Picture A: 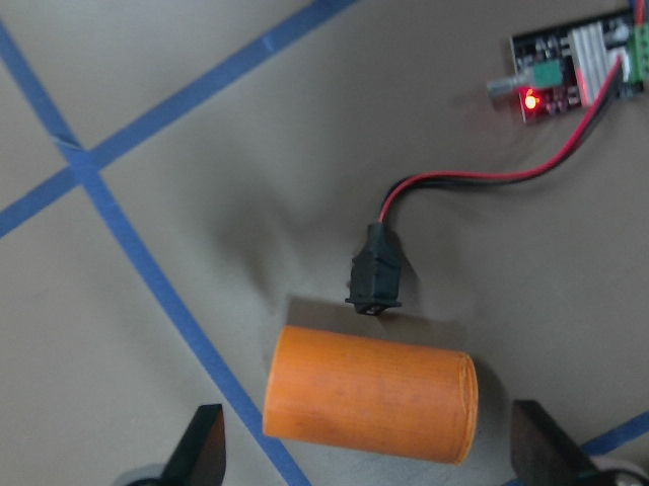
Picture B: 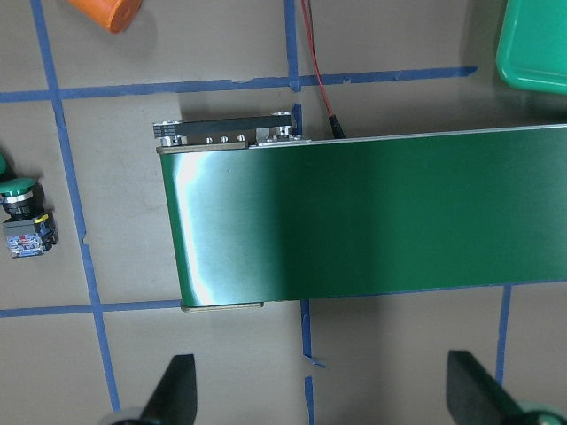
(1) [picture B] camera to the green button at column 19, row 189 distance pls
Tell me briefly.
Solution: Somewhere near 15.9 inches.
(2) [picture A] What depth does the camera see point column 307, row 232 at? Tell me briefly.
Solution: Depth: 8.3 inches.
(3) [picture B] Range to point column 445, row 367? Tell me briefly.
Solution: Approximately 20.1 inches.
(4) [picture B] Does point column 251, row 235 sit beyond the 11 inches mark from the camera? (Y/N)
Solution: Y
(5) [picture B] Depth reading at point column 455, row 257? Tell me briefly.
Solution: Close to 15.3 inches.
